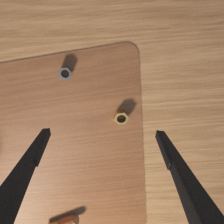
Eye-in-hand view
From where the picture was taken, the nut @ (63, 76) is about 19 cm away.
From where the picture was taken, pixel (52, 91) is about 20 cm away.
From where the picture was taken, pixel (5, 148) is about 24 cm away.
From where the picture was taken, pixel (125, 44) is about 18 cm away.
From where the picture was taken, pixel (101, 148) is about 24 cm away.
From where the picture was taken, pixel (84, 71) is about 19 cm away.
